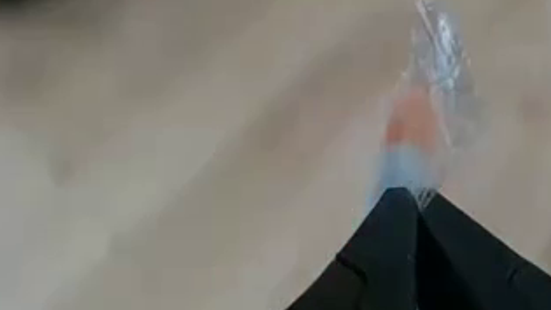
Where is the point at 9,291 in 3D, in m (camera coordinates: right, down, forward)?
(-0.118, 0.061, 0.280)

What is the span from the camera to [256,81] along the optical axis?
1.158 feet

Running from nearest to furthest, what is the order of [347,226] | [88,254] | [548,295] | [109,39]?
[548,295], [88,254], [347,226], [109,39]

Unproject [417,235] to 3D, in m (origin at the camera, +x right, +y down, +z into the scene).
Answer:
(0.021, 0.012, 0.084)

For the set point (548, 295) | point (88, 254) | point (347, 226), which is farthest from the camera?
point (347, 226)

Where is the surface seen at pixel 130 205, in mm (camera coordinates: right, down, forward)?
(-73, 25, 306)

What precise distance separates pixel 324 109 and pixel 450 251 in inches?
10.87

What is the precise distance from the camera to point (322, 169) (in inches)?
13.02

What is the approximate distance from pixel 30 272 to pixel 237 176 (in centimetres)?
10.8

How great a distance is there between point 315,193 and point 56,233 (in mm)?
132

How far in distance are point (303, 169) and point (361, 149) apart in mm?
39

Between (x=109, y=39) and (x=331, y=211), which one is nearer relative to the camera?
(x=331, y=211)

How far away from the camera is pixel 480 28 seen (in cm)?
40.3

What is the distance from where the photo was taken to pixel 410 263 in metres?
0.074

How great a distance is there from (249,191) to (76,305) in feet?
0.322

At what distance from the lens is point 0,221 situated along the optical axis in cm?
29.5

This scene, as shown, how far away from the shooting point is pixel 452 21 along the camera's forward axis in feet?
1.320

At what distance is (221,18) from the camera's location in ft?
1.222

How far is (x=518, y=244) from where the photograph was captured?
1.065ft

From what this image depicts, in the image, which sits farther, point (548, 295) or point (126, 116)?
point (126, 116)

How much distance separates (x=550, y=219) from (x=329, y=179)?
0.462 ft

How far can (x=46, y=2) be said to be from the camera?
35.9cm

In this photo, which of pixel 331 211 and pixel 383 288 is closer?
pixel 383 288
